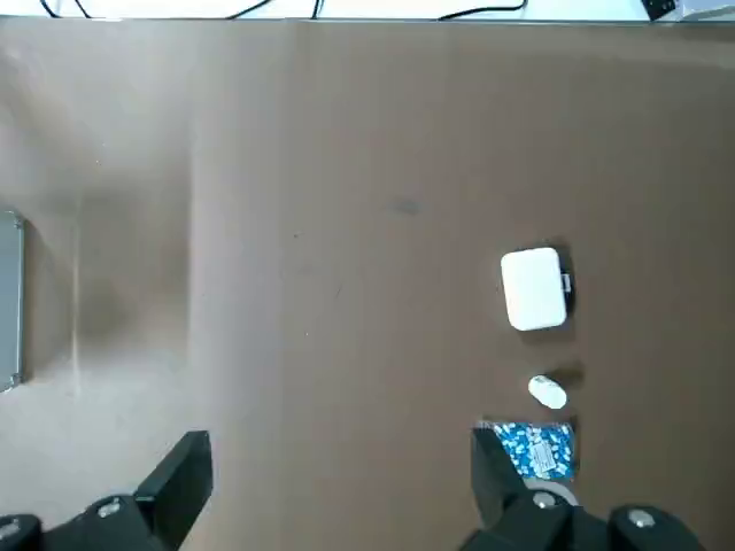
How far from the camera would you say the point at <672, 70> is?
Depth: 62.6 centimetres.

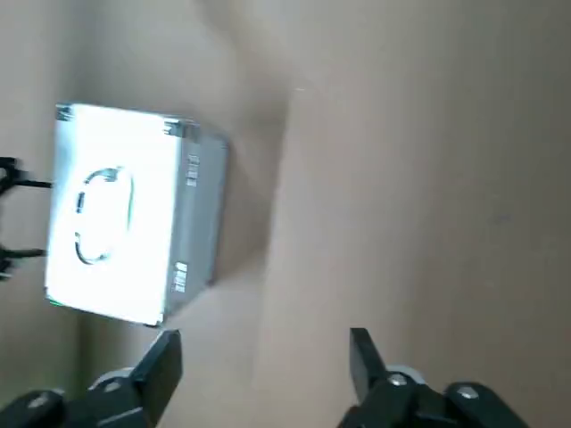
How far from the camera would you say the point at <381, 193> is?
Depth: 49.7 centimetres.

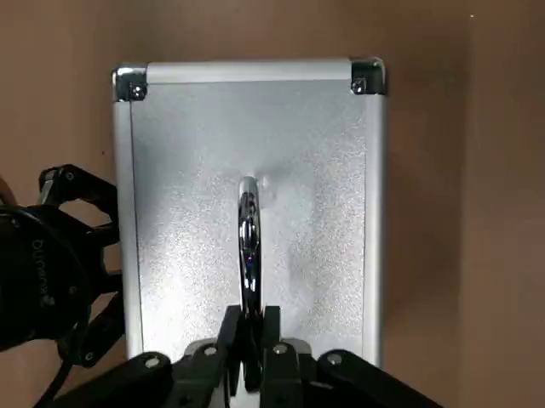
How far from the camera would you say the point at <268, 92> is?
Depth: 18.1 centimetres.

